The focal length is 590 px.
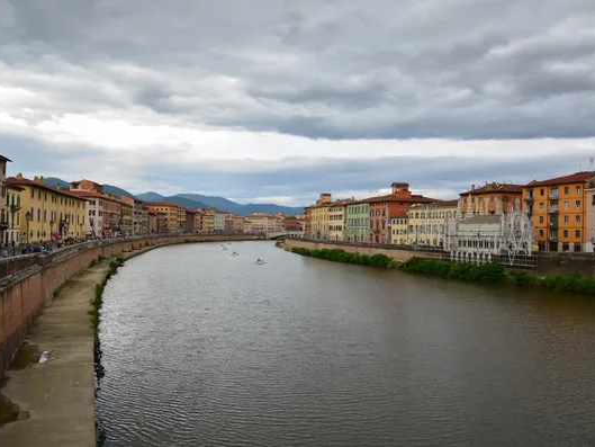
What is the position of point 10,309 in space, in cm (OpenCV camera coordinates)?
(-904, 269, 1839)

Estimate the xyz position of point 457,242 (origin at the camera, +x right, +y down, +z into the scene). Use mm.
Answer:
(15900, 1906, 58672)

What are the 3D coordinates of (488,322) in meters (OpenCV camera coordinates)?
(9.87, 5.11, 30.44)

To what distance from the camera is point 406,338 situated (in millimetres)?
26454

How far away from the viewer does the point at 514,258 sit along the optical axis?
5074cm

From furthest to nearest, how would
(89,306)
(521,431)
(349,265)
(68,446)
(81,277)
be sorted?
(349,265), (81,277), (89,306), (521,431), (68,446)

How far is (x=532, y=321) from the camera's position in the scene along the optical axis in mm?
30812

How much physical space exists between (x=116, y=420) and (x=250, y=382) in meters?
5.01

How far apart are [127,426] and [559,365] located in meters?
15.8

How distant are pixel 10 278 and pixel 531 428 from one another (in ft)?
54.6

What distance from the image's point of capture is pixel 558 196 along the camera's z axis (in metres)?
56.3

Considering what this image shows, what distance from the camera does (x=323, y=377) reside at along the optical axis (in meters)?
19.8

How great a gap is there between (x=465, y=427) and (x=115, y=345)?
14397 millimetres

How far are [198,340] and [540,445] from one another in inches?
582

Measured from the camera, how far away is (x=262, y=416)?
1630 centimetres

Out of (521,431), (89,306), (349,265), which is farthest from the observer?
(349,265)

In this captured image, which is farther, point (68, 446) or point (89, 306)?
point (89, 306)

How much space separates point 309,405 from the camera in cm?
1716

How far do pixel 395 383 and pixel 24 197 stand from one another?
45.5 metres

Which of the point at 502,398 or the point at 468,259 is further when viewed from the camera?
the point at 468,259

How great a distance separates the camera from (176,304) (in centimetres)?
3594

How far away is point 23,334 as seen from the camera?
20.7m
